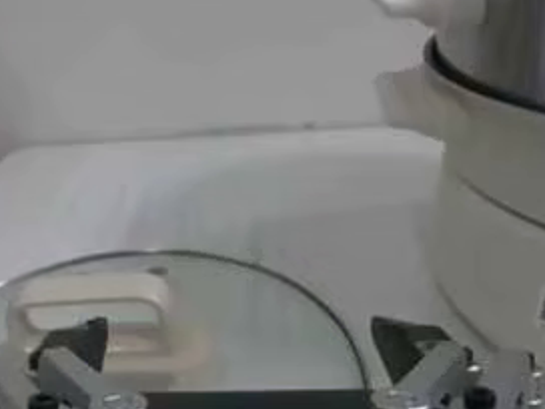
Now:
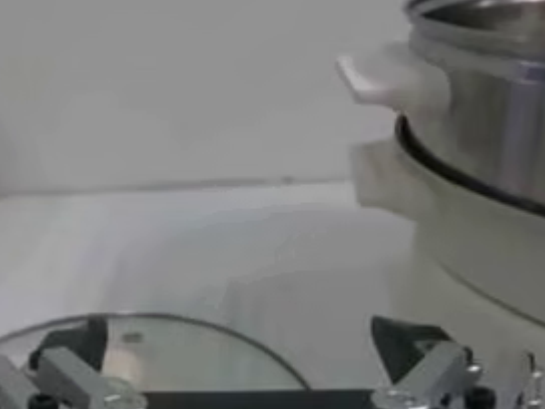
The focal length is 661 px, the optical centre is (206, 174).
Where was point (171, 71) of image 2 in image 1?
[190, 14]
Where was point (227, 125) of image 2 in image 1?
[247, 70]
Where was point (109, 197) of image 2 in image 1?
[129, 144]
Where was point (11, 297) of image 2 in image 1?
[34, 238]
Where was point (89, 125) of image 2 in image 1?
[108, 71]
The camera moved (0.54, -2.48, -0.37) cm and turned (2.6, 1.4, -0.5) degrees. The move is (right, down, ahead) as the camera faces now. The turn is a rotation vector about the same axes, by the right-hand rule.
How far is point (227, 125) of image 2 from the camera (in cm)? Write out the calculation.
Same point in image 1: (247, 70)
Lens distortion: small
Without the rotation = (247, 70) rotated by (-2.6, -1.4, 0.5) degrees = (231, 101)
Disparity in y = 101 - 125 = -24 px
Pixels from centre = 101 - 174 = -73 px
Depth = (focal length * move down - pixels from centre * move ahead) / disparity = (661 * (-2.48) - (-73) * (-0.37)) / (-24) = (-1639.28 - 27.01) / (-24) = -1666.29 / (-24) = 69.4 cm
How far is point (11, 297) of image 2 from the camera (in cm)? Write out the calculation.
Same point in image 1: (34, 238)
Lens distortion: small
Without the rotation = (34, 238) rotated by (-2.6, -1.4, 0.5) degrees = (15, 267)
Disparity in y = 267 - 297 = -30 px
Pixels from centre = 267 - 174 = 93 px
Depth = (focal length * move down - pixels from centre * move ahead) / disparity = (661 * (-2.48) - 93 * (-0.37)) / (-30) = (-1639.28 - (-34.41)) / (-30) = -1604.87 / (-30) = 53.5 cm
